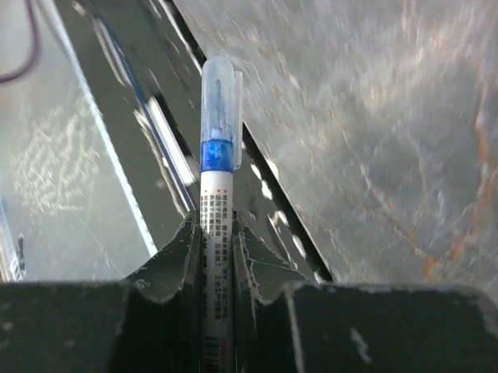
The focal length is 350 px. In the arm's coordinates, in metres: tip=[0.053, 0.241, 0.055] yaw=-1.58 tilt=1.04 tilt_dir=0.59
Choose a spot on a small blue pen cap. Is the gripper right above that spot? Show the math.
Small blue pen cap: pixel (220, 91)
Going straight down, the gripper lands at: (282, 204)
Error right in the picture ≈ 0.014 m (measured in the arm's xy plane; from this camera angle, the point appears left of the landing spot)
Error up in the picture ≈ 0.050 m
Picture right, in the arm's axes = (cos(yaw), sin(yaw)) = (cos(-1.58), sin(-1.58)) = (-0.009, -1.000)
Picture up, in the arm's axes = (-sin(yaw), cos(yaw)) = (1.000, -0.009)
Move = error right * picture right + error up * picture up = 0.014 * (-0.009, -1.000) + 0.050 * (1.000, -0.009) = (0.050, -0.014) m
Target = tip + move = (0.053, 0.241) + (0.050, -0.014) = (0.103, 0.227) m
Distance to move = sqrt(0.050^2 + (-0.014)^2) = 0.052 m
Lined up (within 0.02 m)? 0.052 >= 0.02, so no
